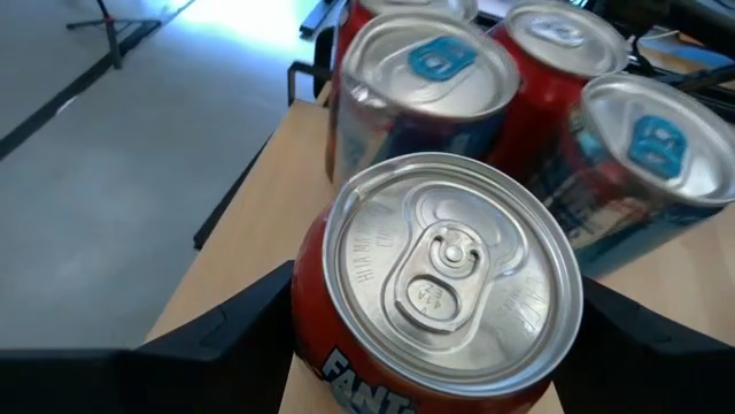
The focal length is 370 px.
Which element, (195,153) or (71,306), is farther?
(195,153)

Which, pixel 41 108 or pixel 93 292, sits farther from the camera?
pixel 41 108

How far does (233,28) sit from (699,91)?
206.7 centimetres

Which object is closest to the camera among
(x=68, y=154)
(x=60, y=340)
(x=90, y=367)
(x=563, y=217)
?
(x=90, y=367)

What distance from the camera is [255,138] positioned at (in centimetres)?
159.8

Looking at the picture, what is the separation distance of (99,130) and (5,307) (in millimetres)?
737

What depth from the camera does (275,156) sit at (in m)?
0.253

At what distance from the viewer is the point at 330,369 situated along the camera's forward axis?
7.8 centimetres

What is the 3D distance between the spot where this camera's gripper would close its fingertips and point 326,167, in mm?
152

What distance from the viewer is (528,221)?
0.086 m

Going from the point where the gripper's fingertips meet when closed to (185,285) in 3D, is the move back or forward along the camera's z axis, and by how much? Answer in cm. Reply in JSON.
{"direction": "forward", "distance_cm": 8.7}

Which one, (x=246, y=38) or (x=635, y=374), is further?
(x=246, y=38)

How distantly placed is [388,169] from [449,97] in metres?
0.035

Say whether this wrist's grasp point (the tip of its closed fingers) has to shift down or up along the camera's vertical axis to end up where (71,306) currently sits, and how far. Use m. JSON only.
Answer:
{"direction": "down", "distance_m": 0.268}

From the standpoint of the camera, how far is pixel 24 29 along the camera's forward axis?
5.721ft

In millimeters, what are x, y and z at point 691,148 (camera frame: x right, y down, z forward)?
(95, -18, 108)

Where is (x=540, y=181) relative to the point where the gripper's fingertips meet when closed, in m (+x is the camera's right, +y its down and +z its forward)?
(0.047, -0.029, 0.014)

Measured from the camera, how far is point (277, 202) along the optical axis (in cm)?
23.3

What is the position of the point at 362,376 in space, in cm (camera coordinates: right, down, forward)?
(-0.2, 3.2, 7.2)

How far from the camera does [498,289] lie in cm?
7.7

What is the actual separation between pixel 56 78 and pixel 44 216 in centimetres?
74.9

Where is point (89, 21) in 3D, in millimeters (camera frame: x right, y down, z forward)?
(-1413, -950, 1844)

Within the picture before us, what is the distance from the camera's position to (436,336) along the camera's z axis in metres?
0.070

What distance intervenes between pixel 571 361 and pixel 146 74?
2083mm

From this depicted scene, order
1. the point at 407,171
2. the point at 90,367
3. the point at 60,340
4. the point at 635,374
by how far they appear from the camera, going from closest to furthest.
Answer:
the point at 90,367 < the point at 635,374 < the point at 407,171 < the point at 60,340

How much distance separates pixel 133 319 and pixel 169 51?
4.464ft

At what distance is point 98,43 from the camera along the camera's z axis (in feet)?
5.853
